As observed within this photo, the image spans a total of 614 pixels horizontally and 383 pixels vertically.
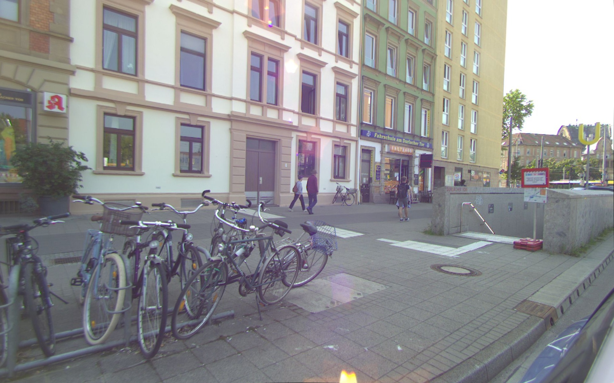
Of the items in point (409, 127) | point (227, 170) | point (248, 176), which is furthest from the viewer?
point (409, 127)

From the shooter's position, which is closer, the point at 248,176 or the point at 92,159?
the point at 92,159

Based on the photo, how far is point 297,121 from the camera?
53.0 feet

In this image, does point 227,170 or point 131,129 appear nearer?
point 131,129

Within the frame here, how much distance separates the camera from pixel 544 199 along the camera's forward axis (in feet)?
22.9

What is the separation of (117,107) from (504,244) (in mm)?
12191

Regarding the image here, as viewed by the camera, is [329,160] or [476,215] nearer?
[476,215]

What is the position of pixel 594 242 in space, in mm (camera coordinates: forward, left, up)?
(7837, -7200, -1294)

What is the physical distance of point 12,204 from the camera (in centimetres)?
935

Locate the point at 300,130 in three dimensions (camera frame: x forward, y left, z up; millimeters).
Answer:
(16282, 106, 2841)

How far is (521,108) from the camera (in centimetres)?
4905

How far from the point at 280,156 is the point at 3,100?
9.84 m

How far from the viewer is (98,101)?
1062 cm

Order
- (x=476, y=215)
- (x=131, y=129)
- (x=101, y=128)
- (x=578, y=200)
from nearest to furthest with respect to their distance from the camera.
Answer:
(x=578, y=200) → (x=476, y=215) → (x=101, y=128) → (x=131, y=129)

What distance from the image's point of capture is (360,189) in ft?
64.3

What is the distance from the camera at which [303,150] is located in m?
16.8

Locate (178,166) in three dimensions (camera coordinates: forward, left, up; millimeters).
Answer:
(12362, 4851, 821)

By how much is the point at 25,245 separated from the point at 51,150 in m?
7.51

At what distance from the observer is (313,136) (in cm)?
1690

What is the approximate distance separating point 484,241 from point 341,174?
1154 cm

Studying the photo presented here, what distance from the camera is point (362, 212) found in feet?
46.7

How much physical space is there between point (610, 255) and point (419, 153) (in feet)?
59.1

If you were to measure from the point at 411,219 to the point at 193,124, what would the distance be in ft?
31.4
